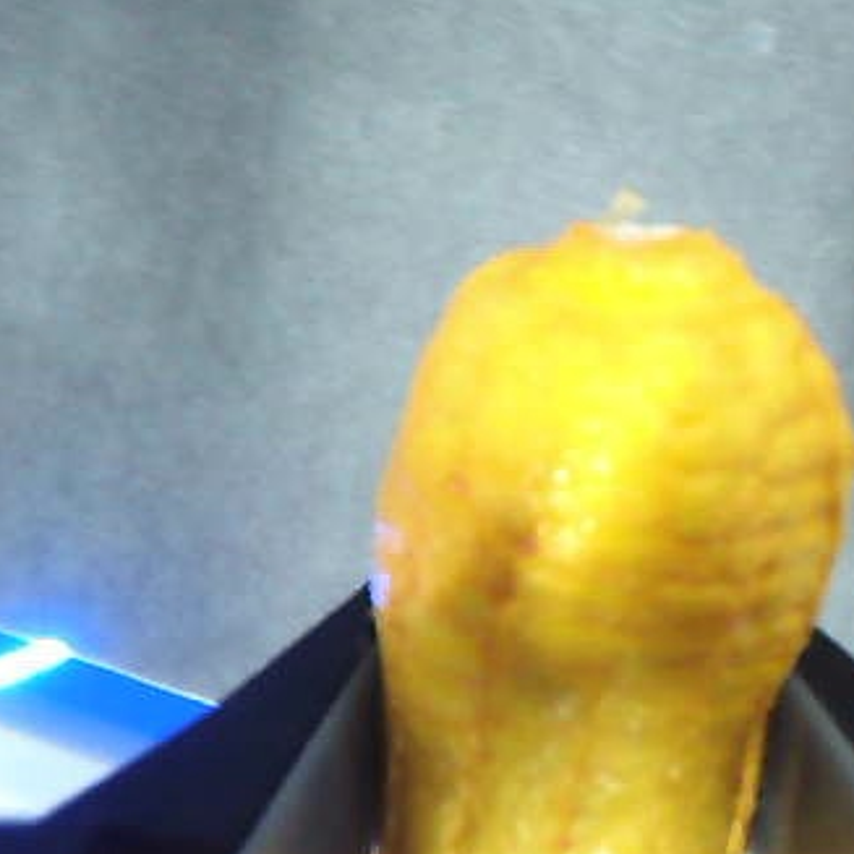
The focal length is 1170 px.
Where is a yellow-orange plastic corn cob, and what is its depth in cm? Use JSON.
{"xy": [625, 458], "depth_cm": 8.8}
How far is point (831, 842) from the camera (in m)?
0.094
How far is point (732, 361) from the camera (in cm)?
9.2
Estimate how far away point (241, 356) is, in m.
0.324
